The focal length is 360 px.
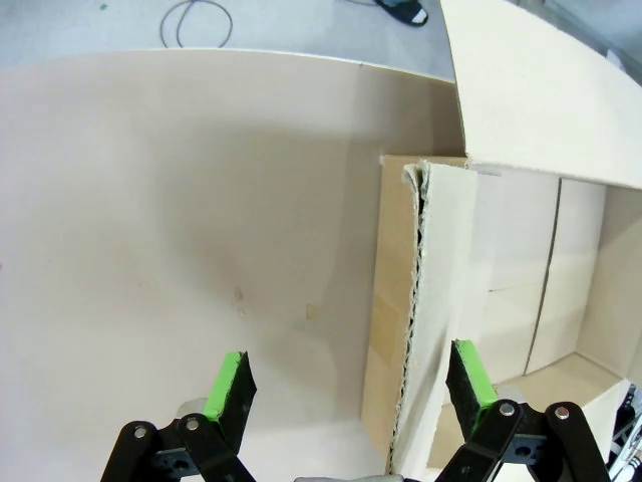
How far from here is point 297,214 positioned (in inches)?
10.22

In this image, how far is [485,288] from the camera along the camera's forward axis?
33.0 centimetres

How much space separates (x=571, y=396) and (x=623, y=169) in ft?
0.880

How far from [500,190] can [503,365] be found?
0.204 metres

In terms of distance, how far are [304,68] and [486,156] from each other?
13.8cm

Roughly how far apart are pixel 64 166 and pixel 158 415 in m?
0.210

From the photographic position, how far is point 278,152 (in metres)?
0.245

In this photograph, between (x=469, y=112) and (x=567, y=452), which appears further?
(x=469, y=112)

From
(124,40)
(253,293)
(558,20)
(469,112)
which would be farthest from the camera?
(558,20)

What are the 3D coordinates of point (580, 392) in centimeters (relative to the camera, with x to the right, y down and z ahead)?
(31.6, 17.7, 33.8)

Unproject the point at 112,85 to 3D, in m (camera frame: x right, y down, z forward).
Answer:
(-0.139, -0.107, 0.198)

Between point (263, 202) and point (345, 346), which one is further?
point (345, 346)

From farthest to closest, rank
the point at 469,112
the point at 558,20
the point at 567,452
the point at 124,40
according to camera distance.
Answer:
1. the point at 558,20
2. the point at 124,40
3. the point at 469,112
4. the point at 567,452

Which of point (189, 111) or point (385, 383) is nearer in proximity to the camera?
point (189, 111)

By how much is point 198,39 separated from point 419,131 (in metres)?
1.015

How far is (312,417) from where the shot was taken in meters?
0.310

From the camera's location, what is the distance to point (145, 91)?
0.679ft

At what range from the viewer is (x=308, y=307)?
280 millimetres

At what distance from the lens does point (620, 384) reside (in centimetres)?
33.7

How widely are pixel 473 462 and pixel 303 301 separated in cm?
21.4

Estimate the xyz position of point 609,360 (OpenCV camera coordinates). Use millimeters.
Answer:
(392, 155, 365)

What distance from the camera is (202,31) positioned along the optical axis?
97.5 centimetres

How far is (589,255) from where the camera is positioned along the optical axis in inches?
15.18
